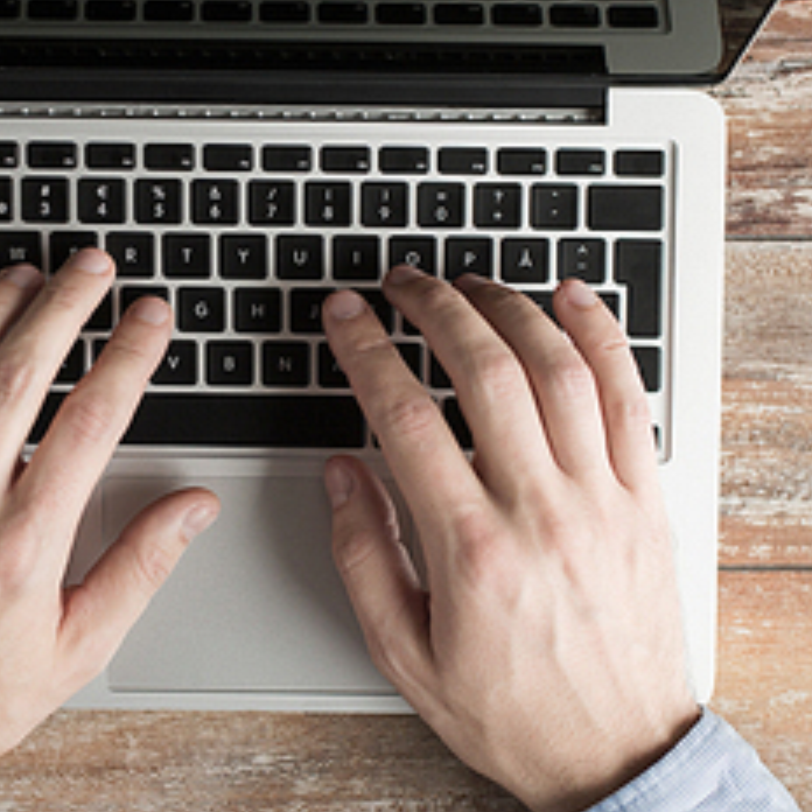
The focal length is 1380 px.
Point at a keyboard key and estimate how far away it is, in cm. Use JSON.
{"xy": [246, 421], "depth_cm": 46.1}
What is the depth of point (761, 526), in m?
0.490
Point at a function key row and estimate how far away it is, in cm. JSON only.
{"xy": [257, 159], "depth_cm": 46.2}
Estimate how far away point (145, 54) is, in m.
0.447
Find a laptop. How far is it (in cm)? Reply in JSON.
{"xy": [271, 134], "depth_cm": 46.3}
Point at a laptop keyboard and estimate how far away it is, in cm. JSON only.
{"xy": [253, 253], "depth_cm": 46.1}
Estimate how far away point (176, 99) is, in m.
0.461
